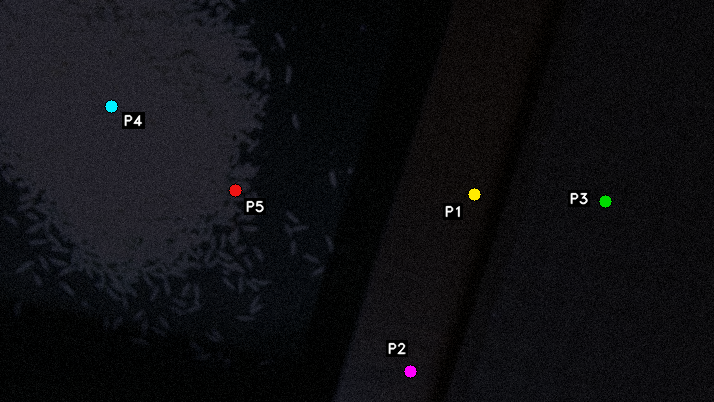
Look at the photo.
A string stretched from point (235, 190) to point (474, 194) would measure 10cm.
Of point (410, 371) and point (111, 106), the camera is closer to point (111, 106).
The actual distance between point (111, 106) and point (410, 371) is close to 16cm.
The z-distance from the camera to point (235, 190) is 24cm.
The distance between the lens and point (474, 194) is 26cm.
